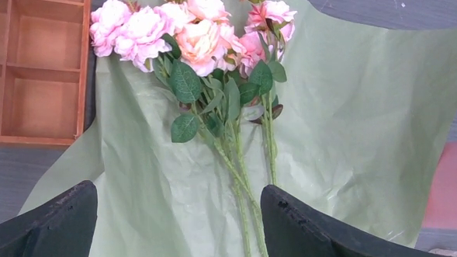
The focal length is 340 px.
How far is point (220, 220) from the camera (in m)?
0.46
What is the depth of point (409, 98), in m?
0.48
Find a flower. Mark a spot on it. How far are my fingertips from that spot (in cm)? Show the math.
Where the fingertips would meet: pixel (177, 188), depth ≈ 14.9 cm
Flower: pixel (111, 14), depth ≈ 40.1 cm
Forward = object depth - fingertip depth = 40.1 - 14.9 = 25.2 cm
Right of the fingertips ≈ -8.3 cm
Down from the fingertips ≈ -17.8 cm
Total distance = √(forward² + right² + down²) = √(25.2² + (-8.3)² + (-17.8)²) = 31.9 cm
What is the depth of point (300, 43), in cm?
52.2
